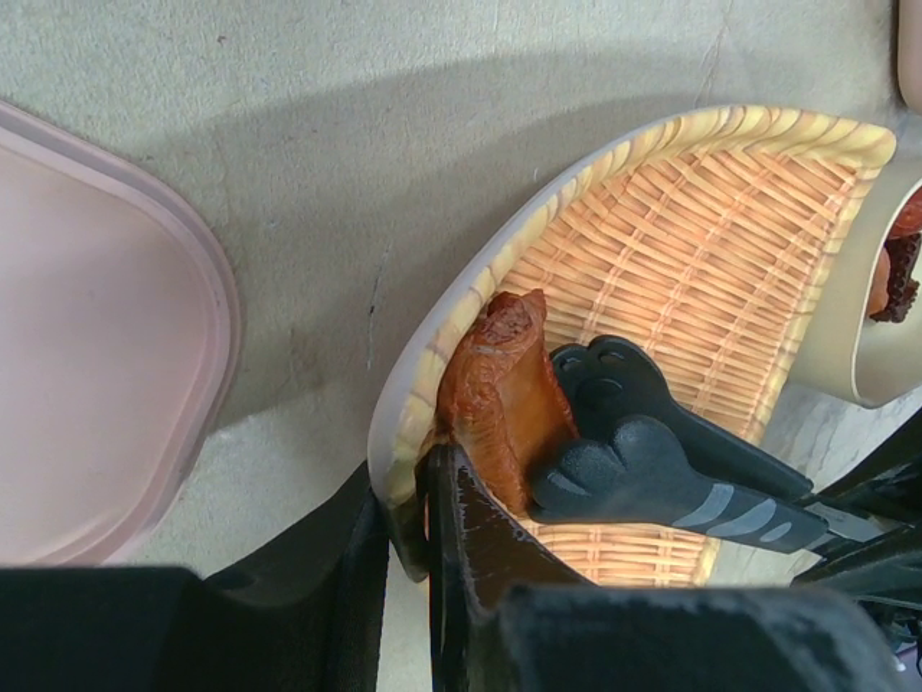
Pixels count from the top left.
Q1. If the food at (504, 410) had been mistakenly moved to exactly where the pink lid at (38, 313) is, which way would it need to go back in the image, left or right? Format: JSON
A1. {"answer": "right"}

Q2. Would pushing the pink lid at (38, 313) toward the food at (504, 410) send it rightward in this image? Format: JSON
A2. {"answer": "yes"}

